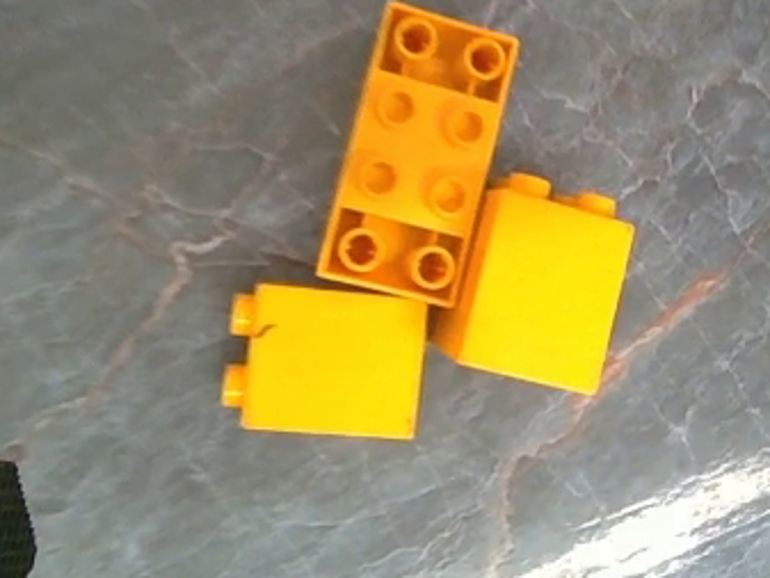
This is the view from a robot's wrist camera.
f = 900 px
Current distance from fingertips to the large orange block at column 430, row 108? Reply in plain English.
The Euclidean distance from the gripper fingertips to the large orange block at column 430, row 108 is 119mm.

